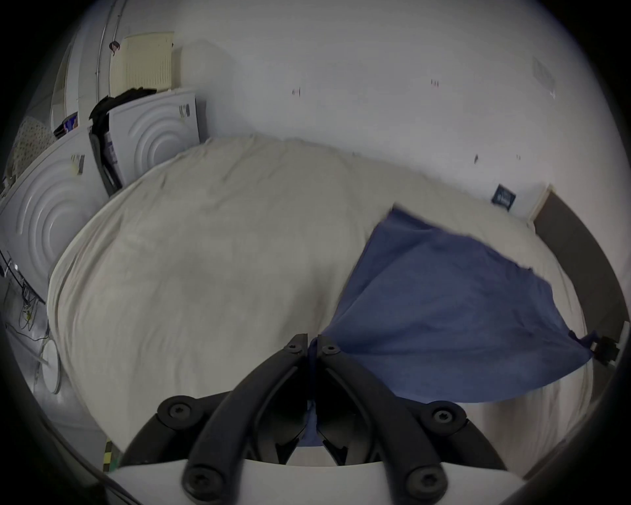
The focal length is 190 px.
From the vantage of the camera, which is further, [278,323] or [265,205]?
[265,205]

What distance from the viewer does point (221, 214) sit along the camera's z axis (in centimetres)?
35.5

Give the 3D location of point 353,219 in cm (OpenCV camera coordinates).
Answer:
(7.7, -7.0, 37.5)

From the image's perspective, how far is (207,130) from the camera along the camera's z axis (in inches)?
29.03

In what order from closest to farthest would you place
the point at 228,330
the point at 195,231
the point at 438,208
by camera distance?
the point at 228,330 → the point at 195,231 → the point at 438,208

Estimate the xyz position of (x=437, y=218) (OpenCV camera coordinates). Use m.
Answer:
(0.323, -0.093, 0.426)

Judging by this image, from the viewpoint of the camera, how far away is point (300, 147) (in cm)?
70.8

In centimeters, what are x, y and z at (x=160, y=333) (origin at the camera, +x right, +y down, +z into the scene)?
(-21.6, 11.2, 18.5)

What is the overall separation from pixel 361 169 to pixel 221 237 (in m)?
0.494

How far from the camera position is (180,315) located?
0.208 m

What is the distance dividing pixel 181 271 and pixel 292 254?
18.8 centimetres

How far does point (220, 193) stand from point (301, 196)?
0.207 m

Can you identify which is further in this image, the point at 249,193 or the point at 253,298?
the point at 249,193

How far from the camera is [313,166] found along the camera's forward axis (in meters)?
0.553

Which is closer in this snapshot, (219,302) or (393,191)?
(219,302)

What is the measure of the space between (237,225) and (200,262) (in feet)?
0.336

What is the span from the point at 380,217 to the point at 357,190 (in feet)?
0.390

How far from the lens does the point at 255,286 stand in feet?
0.831

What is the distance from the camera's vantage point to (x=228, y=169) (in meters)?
0.511

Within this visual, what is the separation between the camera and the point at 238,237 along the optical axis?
31.3cm

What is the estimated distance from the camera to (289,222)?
13.81 inches

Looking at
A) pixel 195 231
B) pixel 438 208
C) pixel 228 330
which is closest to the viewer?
pixel 228 330

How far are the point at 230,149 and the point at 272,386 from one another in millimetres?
848
